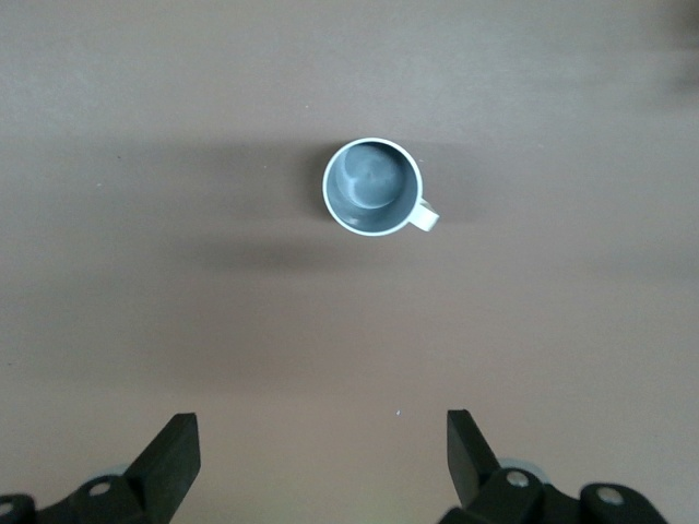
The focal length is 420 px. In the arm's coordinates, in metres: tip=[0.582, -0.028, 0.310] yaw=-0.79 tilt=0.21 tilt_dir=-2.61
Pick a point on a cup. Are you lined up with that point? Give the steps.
Cup: at (372, 180)
Going straight down, the gripper lands at: (353, 230)
Error right in the image ≈ 0.021 m
Error up in the image ≈ 0.054 m
Image right, in the arm's axes = (cos(yaw), sin(yaw)) = (cos(-0.79), sin(-0.79)) = (0.704, -0.710)
Image up, in the arm's axes = (-sin(yaw), cos(yaw)) = (0.710, 0.704)
Move = error right × image right + error up × image up = 0.021 × (0.704, -0.710) + 0.054 × (0.710, 0.704) = (0.053, 0.023) m
Target = tip + move = (0.582, -0.028) + (0.053, 0.023) = (0.635, -0.005) m
Length of the move = √(0.053² + 0.023²) = 0.058 m
Lined up (within 0.02 m)? 0.058 ≥ 0.02, so no
